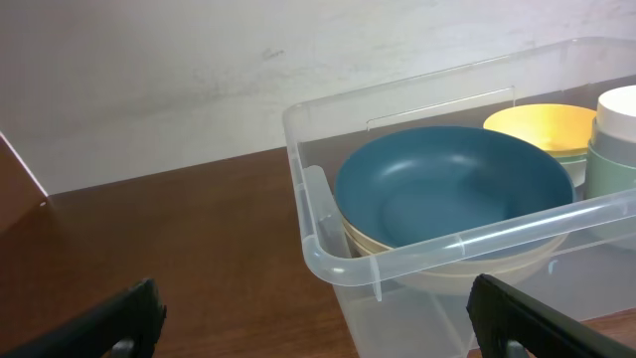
the container at (407,321) z distance from camera (metres):
0.260
the container at (407,321) offset from gripper (L/R) (metres; positive means right):
0.072
fingertip-to-blue bowl at (433,182) distance (metres):
0.309
